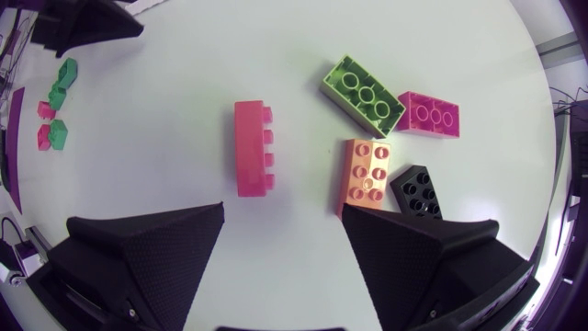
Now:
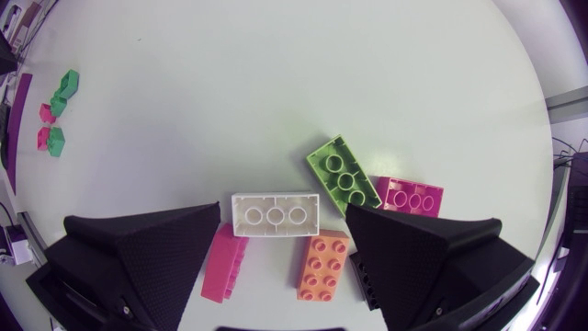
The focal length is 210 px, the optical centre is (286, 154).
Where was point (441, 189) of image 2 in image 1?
[456, 107]
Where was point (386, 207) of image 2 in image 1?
[410, 123]
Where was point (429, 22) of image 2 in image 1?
out of view
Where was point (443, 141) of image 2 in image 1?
[449, 68]
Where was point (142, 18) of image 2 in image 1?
out of view
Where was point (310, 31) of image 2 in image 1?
out of view
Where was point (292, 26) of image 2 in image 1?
out of view
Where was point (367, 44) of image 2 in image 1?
out of view
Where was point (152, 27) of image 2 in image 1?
out of view
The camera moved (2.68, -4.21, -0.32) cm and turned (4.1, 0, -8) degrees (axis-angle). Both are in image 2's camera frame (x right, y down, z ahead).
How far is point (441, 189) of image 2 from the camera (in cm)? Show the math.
Match in image 1: (456, 107)
Lens distortion: too large to triangulate
Estimated depth ≈ 14.7 cm
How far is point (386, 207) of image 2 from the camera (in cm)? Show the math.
Match in image 1: (410, 123)
Lens distortion: too large to triangulate
Estimated depth ≈ 14.9 cm
